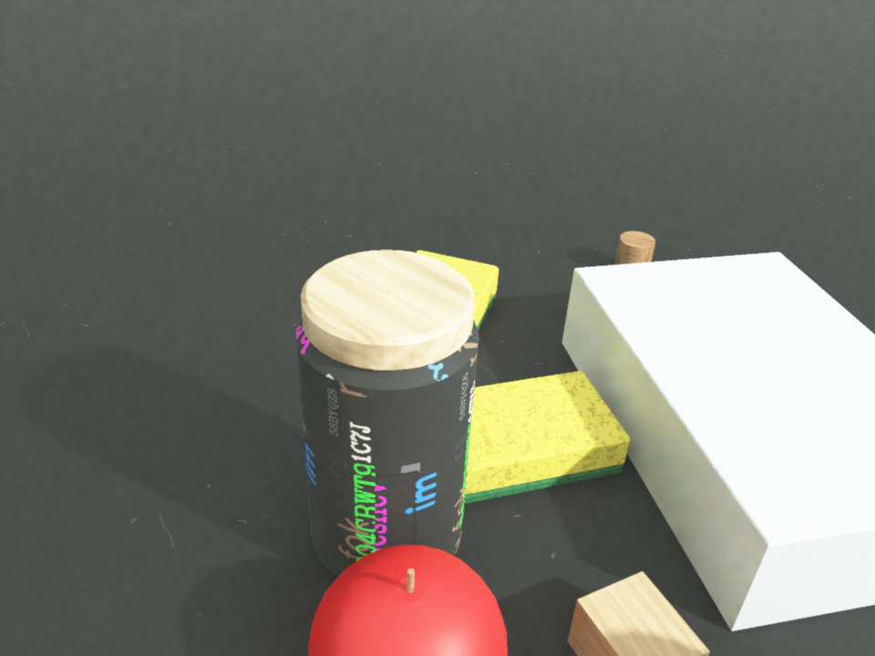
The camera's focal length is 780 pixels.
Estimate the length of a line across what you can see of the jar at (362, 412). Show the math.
Actual size ≈ 6.9 cm
Opposite edges: (303, 417), (472, 404)
Apparent size = sqrt((472 - 303)^2 + (417 - 404)^2) = 169 px
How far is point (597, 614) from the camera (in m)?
0.320
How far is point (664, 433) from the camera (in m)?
0.394
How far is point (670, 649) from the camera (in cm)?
30.9
